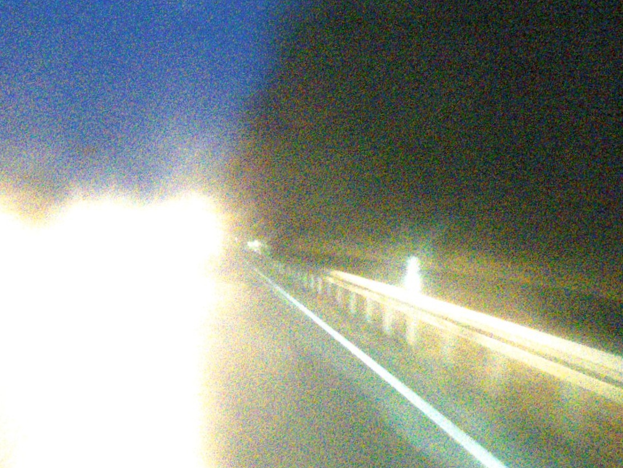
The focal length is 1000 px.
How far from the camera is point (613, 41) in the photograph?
58.0 feet

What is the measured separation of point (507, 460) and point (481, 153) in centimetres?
1924

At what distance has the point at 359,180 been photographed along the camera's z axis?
160 feet

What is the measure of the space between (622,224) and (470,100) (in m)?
11.5

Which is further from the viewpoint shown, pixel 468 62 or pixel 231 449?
pixel 468 62

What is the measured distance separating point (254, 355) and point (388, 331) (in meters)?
4.26

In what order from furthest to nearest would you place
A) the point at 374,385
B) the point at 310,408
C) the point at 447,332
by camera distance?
the point at 447,332 > the point at 374,385 > the point at 310,408

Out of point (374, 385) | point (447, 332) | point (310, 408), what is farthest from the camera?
point (447, 332)

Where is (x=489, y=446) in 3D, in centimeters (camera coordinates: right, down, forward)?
(129, 147, 738)

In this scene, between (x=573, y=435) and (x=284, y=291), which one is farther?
(x=284, y=291)

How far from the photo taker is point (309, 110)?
46.4 meters

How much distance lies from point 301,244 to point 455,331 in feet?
121

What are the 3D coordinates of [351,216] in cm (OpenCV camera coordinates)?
(174, -72, 4432)

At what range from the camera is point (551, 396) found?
9323mm

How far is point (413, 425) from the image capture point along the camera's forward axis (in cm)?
834

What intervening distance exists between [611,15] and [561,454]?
12.2m

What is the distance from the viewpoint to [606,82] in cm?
1750

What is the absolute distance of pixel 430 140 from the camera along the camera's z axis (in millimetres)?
34055

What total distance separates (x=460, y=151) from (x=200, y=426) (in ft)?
69.5

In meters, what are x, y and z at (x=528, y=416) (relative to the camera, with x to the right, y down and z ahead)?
(1.85, 1.49, 8.68)

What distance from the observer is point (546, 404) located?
9084 millimetres

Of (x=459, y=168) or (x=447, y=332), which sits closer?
(x=447, y=332)

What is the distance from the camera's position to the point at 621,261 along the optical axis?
40.4ft
